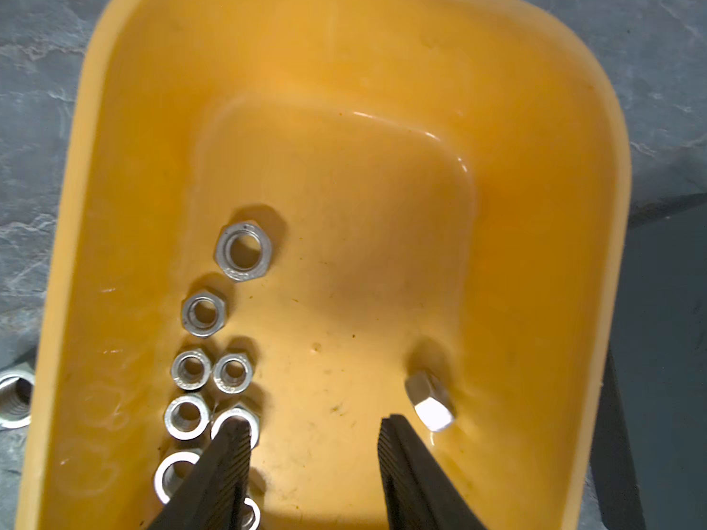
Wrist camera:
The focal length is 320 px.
- How far does the camera sit from the shiny silver hex nut seen at (428,395)? In inches, please. Digits only.
= 6
- How far does the camera sit from the black block seen at (685,448)? In inches, please. Digits only.
= 6
- How far apart, point to point, are the black block seen at (685,448) and the shiny silver hex nut seen at (428,395)? In inches, please. Digits only.
= 6
